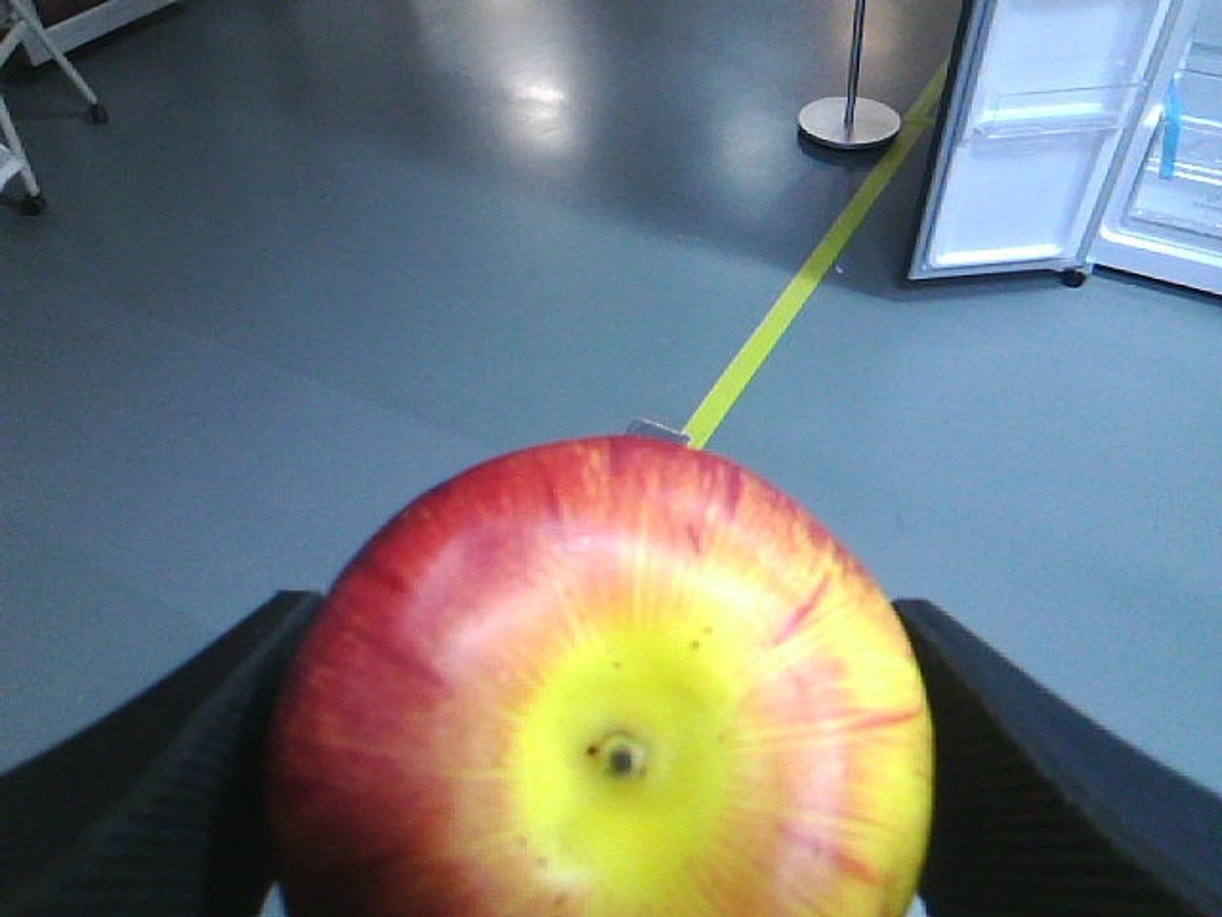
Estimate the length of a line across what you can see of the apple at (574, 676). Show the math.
Real size ~ 6.7 cm
Opposite edges: (287, 676), (919, 676)
Size in pixels = 919 - 287 = 632 px
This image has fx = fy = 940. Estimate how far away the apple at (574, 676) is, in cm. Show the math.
Distance from the camera = focal length * real size / size in pixels = 940 * 6.7 / 632 = 10.0 cm
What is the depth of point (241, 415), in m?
1.86
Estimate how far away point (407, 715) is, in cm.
9.3
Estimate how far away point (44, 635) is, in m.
1.50
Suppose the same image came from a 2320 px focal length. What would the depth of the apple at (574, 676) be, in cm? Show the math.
Distance from the camera = focal length * real size / size in pixels = 2320 * 6.7 / 632 = 24.6 cm
